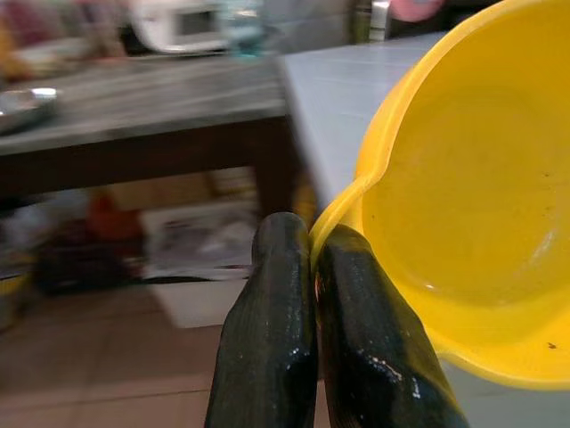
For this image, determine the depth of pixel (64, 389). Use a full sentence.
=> Looking through the camera, pixel (64, 389) is about 95.1 cm away.
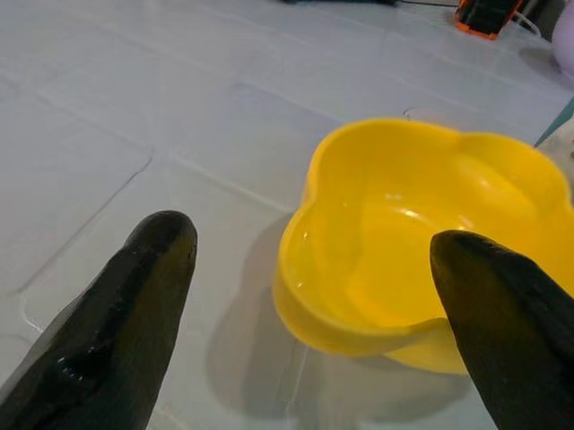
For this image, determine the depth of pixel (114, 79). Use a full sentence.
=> Looking through the camera, pixel (114, 79) is about 25.8 cm away.
